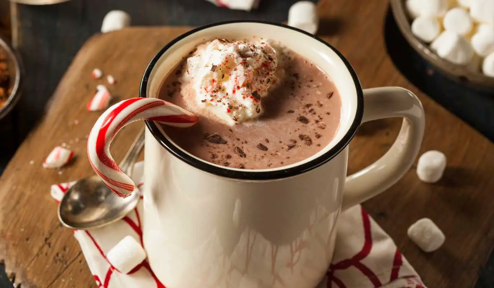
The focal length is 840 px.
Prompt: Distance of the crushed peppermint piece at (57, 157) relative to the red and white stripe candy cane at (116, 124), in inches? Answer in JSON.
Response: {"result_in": 5.0}

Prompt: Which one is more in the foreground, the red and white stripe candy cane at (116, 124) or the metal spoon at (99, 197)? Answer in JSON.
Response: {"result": "red and white stripe candy cane"}

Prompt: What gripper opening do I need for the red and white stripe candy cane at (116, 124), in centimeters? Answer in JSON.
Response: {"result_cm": 3.5}

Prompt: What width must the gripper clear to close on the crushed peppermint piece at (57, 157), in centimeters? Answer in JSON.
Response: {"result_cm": 0.9}

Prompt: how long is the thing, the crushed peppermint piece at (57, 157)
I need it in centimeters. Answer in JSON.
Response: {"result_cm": 1.6}

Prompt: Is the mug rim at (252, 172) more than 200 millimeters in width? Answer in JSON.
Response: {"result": false}

